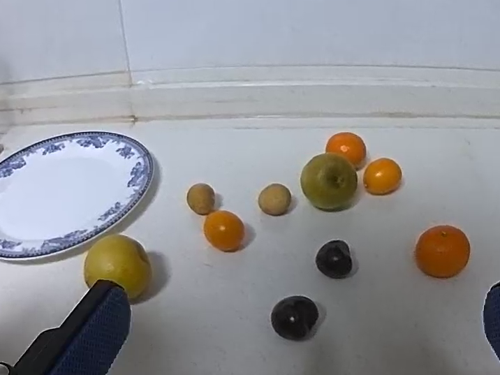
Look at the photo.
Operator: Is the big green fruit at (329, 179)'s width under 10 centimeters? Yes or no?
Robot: Yes.
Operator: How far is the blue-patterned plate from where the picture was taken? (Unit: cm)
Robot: Roughly 39.0 centimeters from the viewpoint.
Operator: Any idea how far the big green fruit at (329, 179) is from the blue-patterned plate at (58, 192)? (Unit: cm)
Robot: About 27.7 centimeters, straight-line.
